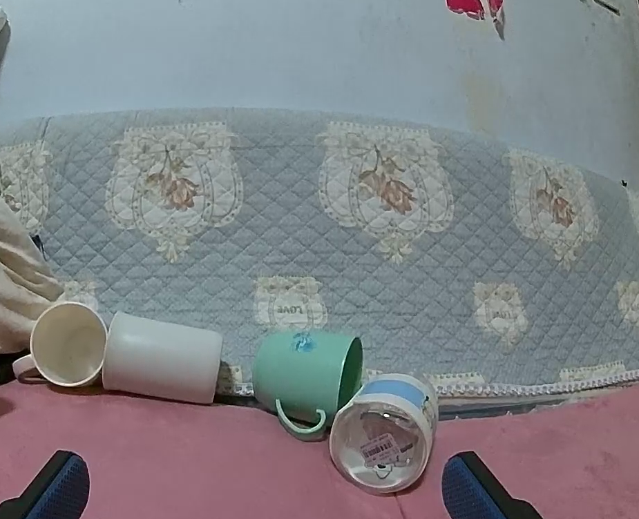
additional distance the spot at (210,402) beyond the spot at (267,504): 14 centimeters
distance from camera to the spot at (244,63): 64 centimeters
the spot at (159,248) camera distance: 53 centimeters
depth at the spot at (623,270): 60 centimeters
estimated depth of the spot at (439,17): 67 centimeters
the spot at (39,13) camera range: 59 centimeters
